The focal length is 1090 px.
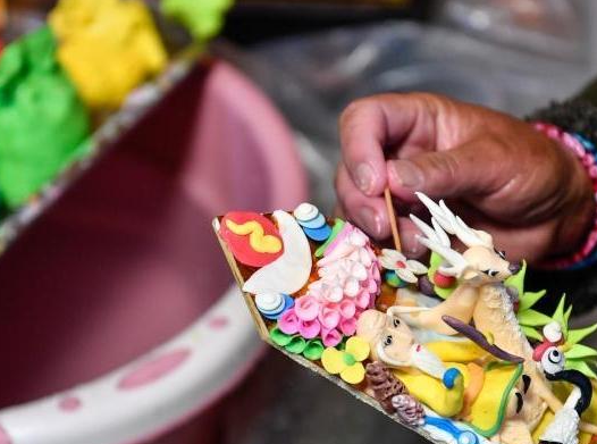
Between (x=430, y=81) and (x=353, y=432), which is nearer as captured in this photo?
(x=353, y=432)

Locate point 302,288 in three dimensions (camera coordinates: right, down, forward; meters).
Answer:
(0.00, 0.03, 0.49)

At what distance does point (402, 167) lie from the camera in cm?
54

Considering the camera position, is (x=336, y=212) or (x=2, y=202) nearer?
(x=336, y=212)

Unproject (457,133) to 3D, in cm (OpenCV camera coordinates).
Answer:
(9, -5, 61)

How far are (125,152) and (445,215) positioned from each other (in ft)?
2.05

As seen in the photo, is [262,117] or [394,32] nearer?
[262,117]

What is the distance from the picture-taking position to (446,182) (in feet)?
1.81

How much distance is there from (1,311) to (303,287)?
0.53m

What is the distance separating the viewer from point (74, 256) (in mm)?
1024

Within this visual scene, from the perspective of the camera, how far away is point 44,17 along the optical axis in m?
0.95

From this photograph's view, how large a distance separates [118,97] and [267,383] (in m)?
0.26

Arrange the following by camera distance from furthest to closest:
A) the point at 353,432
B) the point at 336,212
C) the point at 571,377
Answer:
the point at 353,432 > the point at 336,212 > the point at 571,377

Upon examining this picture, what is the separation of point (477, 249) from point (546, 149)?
152 millimetres

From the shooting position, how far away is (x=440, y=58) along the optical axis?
1.09m

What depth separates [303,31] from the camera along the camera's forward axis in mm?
1123

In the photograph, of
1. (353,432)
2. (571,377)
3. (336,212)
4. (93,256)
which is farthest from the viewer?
(93,256)

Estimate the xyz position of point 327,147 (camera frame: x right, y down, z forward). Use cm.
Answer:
(3, -7, 108)

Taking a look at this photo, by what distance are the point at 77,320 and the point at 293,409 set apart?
24 centimetres

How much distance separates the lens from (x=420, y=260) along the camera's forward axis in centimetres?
57

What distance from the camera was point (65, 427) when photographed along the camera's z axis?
69cm

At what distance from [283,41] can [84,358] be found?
391mm

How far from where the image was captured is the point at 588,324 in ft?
2.63
